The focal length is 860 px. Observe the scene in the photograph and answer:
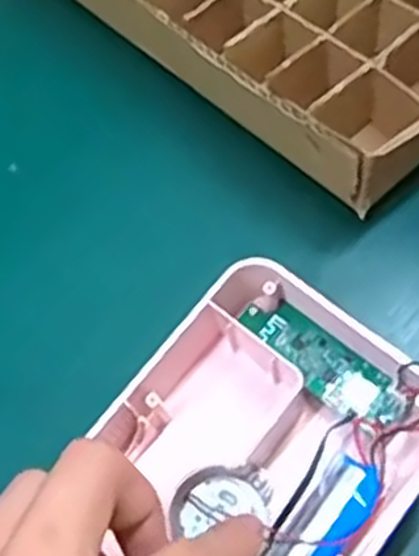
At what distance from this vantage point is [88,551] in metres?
0.24

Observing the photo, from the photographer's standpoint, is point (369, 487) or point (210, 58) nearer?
point (369, 487)

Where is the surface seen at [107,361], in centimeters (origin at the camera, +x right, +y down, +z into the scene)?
(-5.0, 3.9, 42.4)

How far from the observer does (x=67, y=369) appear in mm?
425

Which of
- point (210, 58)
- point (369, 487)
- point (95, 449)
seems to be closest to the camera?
point (95, 449)

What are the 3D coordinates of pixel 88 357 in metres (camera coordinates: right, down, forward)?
(-0.059, 0.038, 0.427)

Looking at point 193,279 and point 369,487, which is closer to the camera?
point 369,487

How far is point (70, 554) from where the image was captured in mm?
237

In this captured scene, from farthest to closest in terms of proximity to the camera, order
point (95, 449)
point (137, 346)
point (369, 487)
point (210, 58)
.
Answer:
point (137, 346)
point (210, 58)
point (369, 487)
point (95, 449)

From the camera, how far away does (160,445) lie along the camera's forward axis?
1.117ft

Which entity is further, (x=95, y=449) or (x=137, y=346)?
(x=137, y=346)

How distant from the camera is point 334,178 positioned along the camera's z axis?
382mm

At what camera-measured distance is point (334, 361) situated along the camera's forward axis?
0.34m

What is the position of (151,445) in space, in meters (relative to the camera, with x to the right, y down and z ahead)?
(-0.022, 0.063, 0.340)

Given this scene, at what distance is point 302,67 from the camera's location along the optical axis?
0.41 meters

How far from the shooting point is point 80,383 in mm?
419

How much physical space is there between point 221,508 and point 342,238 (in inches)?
6.56

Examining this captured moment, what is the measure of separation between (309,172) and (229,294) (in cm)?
8.5

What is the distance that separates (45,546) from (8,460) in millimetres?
169

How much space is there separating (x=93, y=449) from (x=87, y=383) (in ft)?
0.52

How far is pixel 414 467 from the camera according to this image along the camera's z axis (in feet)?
1.06

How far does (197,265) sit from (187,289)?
0.51 inches
